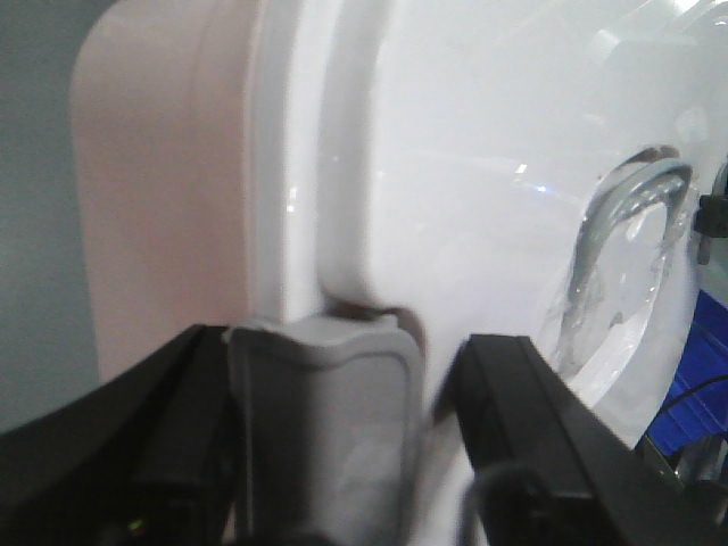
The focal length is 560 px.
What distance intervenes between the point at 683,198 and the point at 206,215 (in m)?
0.19

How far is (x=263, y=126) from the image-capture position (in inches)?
3.40

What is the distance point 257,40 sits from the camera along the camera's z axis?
8.5 centimetres

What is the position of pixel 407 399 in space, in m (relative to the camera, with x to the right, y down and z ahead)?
(0.010, 0.027, 0.099)

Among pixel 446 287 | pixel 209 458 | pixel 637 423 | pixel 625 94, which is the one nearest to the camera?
pixel 209 458

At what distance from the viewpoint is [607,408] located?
0.928ft

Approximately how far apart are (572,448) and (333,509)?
0.139 ft

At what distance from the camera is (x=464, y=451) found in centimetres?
12.3

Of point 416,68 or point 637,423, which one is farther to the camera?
point 637,423

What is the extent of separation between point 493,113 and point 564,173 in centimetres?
4.3

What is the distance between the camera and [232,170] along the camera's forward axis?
0.303 ft

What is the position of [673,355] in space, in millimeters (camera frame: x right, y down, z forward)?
(185, 62, 322)

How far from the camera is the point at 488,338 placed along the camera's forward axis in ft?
0.37

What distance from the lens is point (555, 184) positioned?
0.457 ft

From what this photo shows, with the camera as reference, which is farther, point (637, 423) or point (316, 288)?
point (637, 423)

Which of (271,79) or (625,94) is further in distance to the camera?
(625,94)

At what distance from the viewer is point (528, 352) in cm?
10.8

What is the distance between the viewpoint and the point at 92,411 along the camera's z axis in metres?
0.08

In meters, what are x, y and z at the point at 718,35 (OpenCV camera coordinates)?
(0.122, -0.070, 0.186)

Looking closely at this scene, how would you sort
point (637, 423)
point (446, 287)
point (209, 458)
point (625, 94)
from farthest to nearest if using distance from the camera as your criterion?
point (637, 423) > point (625, 94) > point (446, 287) > point (209, 458)

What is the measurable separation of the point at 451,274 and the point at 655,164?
11.0 centimetres

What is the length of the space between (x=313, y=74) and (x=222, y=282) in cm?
4.1

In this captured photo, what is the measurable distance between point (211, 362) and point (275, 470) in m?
0.02
